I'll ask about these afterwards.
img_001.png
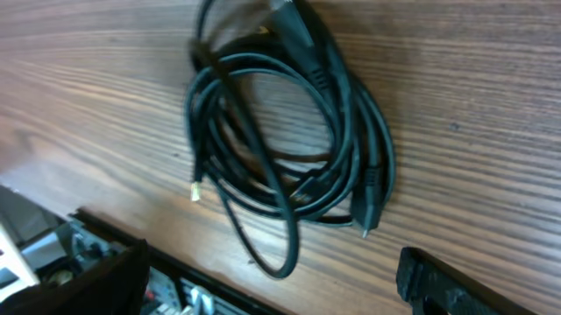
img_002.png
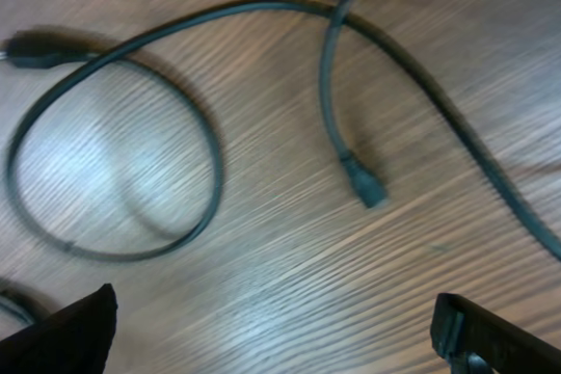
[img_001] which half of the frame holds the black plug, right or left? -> right
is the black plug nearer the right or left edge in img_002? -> right
